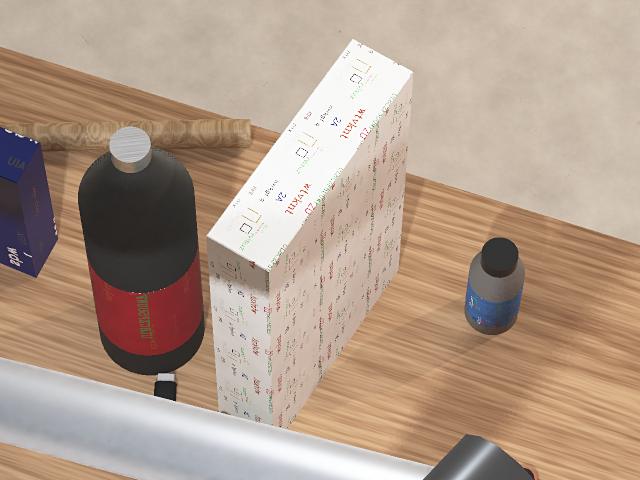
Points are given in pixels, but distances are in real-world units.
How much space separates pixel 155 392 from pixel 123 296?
0.458 feet

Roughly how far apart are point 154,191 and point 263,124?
1.098m

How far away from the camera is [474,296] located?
207.4cm

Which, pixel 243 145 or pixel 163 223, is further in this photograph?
pixel 243 145

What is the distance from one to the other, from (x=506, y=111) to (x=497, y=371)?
2.988 feet

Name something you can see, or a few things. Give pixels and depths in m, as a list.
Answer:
- bottle [494, 287]: 2.049 m

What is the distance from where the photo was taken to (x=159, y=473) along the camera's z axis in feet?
4.939

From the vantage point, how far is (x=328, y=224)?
1863 millimetres

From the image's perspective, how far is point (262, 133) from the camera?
2207 mm

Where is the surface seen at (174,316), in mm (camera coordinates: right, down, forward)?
(-116, 61, 2017)

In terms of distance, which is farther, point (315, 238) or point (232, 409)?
point (232, 409)

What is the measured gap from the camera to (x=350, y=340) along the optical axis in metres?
2.117

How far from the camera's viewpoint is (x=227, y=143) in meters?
2.183

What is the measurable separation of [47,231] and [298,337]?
0.917 feet

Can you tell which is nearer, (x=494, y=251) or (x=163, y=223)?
(x=163, y=223)

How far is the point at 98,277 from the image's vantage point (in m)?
1.972

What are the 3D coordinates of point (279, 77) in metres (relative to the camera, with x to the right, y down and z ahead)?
(-0.048, -0.192, 2.994)

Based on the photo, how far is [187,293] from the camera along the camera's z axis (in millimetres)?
2003
